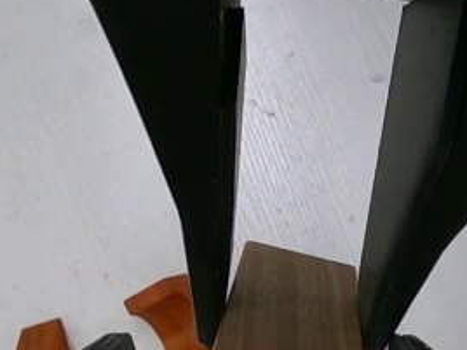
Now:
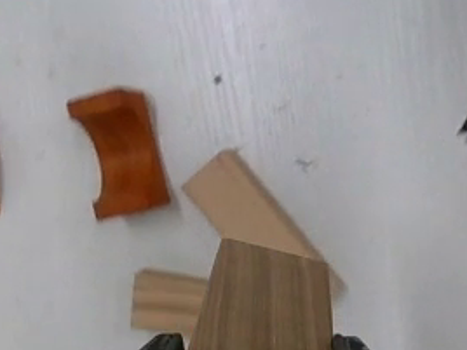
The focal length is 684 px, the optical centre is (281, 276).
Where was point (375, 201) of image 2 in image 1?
[413, 318]
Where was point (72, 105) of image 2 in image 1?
[128, 302]
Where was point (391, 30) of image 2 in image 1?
hidden
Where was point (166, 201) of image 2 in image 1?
out of view
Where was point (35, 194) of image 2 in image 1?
out of view
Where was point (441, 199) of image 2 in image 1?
out of view
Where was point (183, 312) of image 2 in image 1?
out of view
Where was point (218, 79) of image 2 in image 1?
hidden
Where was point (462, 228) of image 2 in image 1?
out of view
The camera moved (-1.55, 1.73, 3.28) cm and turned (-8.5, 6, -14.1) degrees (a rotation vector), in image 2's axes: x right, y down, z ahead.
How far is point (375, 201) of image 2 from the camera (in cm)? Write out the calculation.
Match in image 1: (413, 318)
Lens distortion: small
Corrected for the turn = (413, 318) rotated by (8.5, -6, 14.1) degrees = (339, 239)
Disparity in y = 239 - 201 = 38 px
Pixels from centre = 239 - 276 = -37 px
Depth = (focal length * move down - pixels from centre * move ahead) / disparity = (684 * 1.73 - (-37) * 3.28) / 38 = (1183.32 - (-121.36)) / 38 = 1304.68 / 38 = 34.3 cm
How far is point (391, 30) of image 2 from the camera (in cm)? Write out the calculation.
Match in image 1: hidden, so can't triangulate
Depth by eye: about 32.2 cm
